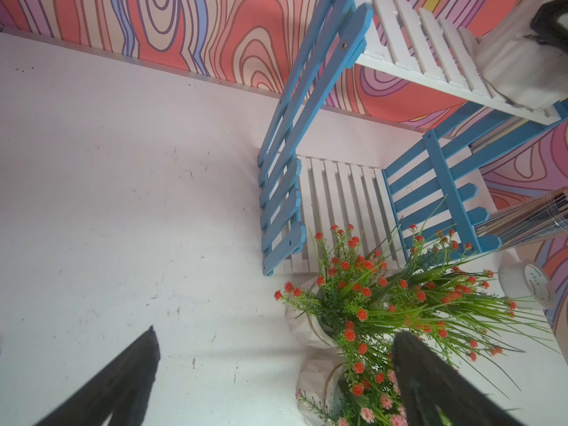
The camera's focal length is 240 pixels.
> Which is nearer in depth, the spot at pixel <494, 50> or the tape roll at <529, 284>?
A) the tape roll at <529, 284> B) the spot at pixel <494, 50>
B
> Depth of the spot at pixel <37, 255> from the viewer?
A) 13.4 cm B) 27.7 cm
B
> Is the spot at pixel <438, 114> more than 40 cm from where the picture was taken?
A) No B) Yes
B
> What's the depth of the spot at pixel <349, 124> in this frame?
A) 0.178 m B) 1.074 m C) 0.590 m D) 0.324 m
C
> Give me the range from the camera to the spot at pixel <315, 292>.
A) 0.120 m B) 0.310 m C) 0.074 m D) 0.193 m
B
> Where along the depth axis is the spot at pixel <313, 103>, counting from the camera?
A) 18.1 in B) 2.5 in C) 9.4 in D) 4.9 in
C
